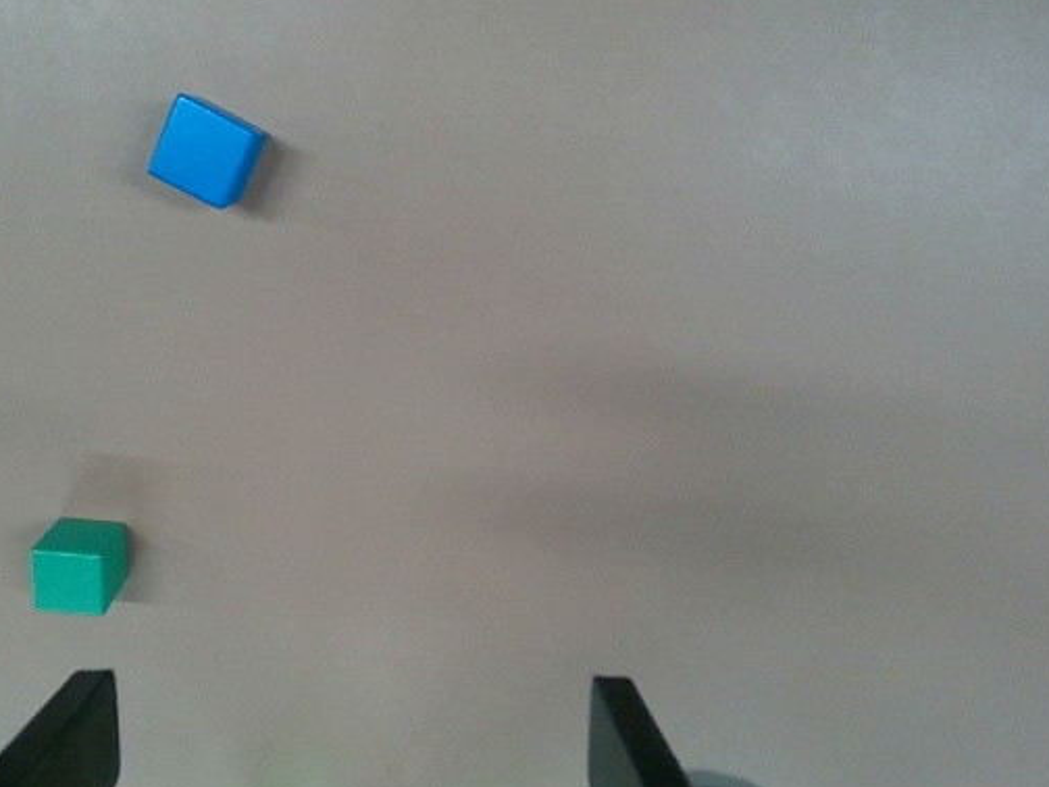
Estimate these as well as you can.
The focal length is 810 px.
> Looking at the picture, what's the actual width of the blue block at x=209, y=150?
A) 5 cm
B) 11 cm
A) 5 cm
